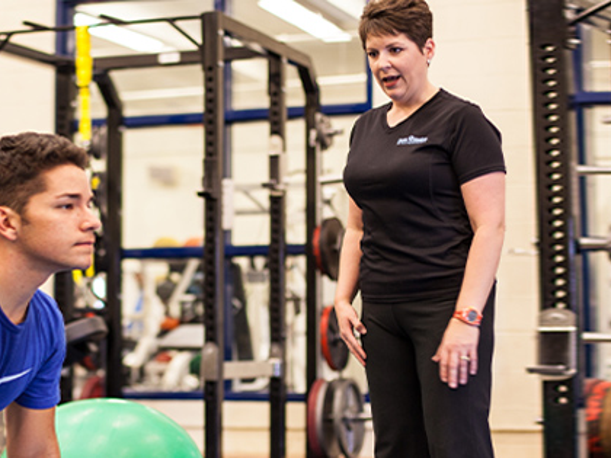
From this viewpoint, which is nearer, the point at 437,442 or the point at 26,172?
the point at 26,172

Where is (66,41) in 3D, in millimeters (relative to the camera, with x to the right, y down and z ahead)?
(-1102, -868, 5584)

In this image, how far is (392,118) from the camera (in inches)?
91.8

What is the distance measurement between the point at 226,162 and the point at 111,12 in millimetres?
965

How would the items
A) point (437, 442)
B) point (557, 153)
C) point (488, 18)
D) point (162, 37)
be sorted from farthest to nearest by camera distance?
point (162, 37)
point (488, 18)
point (557, 153)
point (437, 442)

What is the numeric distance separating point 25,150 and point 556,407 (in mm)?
1622

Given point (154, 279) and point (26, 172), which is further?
point (154, 279)

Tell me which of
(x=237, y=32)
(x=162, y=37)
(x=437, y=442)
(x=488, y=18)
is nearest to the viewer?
(x=437, y=442)

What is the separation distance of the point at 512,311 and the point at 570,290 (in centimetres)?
214

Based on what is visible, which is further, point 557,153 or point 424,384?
point 557,153

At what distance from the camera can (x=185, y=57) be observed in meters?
4.30

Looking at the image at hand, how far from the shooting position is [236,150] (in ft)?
20.7

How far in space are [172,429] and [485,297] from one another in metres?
1.20

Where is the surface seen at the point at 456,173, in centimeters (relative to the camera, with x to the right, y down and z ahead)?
(26, -10, 222)

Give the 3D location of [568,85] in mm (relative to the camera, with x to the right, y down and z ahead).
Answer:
(588, -326, 2867)

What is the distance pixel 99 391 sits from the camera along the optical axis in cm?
467

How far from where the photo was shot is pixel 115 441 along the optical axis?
294 centimetres

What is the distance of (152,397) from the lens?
18.2 ft

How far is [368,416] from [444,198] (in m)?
2.60

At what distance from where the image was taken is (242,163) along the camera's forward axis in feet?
21.8

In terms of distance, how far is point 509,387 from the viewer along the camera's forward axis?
491 centimetres

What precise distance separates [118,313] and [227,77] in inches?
61.7

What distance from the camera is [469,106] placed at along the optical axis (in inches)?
87.6
